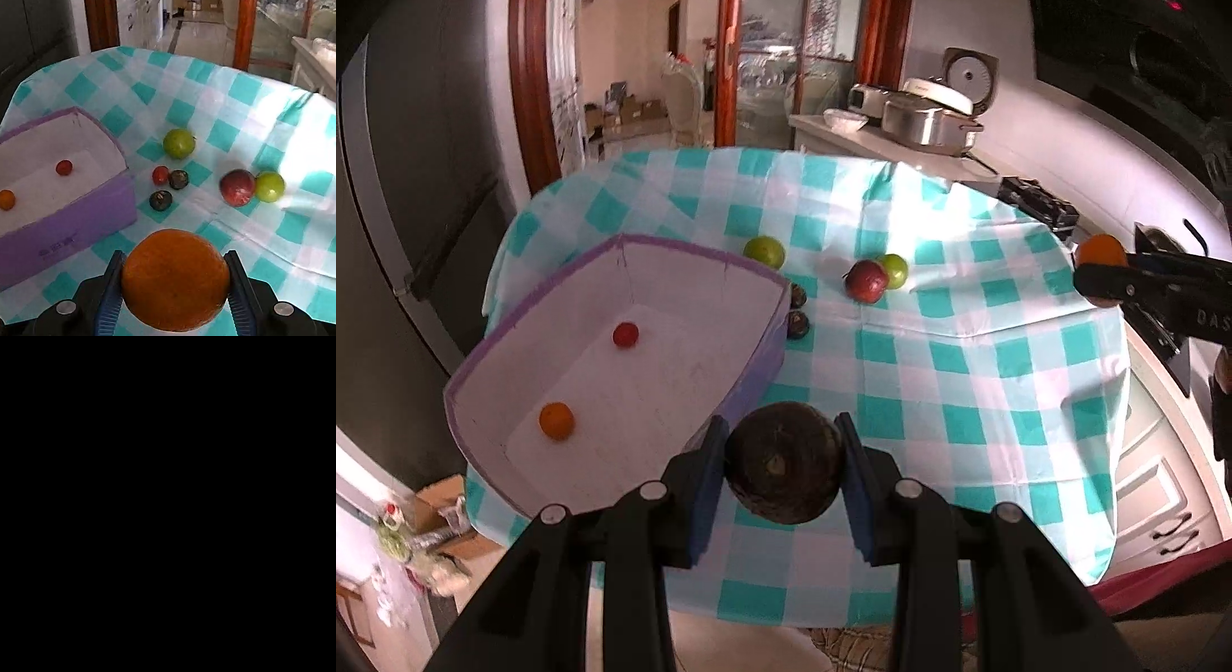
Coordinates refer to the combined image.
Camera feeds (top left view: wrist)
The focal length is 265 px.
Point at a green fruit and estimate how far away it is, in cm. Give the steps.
Position in the image: (179, 143)
Opposite edges: (162, 144), (195, 144)
Size in pixels = 195 - 162 = 33 px
True size: about 6.9 cm
Distance from the camera = focal length * true size / size in pixels = 265 * 6.9 / 33 = 55.4 cm
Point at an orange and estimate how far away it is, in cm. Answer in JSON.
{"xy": [176, 279], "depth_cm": 9.0}
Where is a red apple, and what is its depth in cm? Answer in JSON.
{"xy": [237, 187], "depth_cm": 45.0}
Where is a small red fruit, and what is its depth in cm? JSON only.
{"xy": [159, 175], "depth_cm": 49.9}
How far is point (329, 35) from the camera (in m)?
1.18
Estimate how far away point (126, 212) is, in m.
0.42
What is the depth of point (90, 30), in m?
1.11
